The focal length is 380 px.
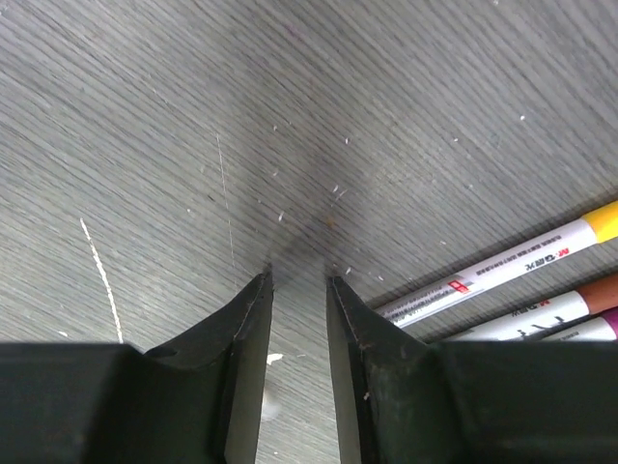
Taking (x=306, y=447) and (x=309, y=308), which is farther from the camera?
(x=306, y=447)

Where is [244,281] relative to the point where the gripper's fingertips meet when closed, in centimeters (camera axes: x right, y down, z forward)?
(-2.1, 0.0, 0.2)

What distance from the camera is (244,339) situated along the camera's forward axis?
3.21 inches

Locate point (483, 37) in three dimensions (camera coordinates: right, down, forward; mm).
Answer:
(52, -58, 109)

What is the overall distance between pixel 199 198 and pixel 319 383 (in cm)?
10.4

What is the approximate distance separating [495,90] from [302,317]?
0.355 ft

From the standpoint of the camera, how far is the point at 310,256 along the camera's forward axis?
0.145 meters

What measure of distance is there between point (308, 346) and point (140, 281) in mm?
76

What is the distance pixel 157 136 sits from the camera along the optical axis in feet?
0.405

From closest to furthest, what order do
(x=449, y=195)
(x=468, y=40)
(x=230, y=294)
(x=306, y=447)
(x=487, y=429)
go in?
(x=487, y=429)
(x=468, y=40)
(x=449, y=195)
(x=230, y=294)
(x=306, y=447)

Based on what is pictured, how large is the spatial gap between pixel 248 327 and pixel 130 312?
0.093 m

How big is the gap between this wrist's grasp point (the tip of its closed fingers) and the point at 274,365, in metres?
0.050

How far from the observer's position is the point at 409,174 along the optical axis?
0.423 feet

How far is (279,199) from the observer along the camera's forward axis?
0.439ft

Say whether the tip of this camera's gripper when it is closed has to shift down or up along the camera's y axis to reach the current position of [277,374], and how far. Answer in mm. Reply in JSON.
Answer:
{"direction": "down", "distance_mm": 47}

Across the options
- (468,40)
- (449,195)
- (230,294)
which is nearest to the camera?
(468,40)

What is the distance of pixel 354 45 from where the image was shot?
0.110 metres

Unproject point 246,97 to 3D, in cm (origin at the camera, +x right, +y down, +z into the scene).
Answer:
(-1.8, -4.3, 11.7)

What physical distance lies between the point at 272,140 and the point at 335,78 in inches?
1.08

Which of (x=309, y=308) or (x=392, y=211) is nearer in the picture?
(x=392, y=211)

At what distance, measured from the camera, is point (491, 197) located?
0.133m

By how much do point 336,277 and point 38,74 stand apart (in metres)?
0.117

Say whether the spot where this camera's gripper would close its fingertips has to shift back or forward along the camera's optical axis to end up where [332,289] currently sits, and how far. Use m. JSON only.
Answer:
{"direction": "back", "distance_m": 0.024}

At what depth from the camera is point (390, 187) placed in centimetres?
13.1

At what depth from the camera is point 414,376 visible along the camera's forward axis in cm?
4.2

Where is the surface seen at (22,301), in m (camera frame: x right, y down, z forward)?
(-0.118, 0.027, 0.157)
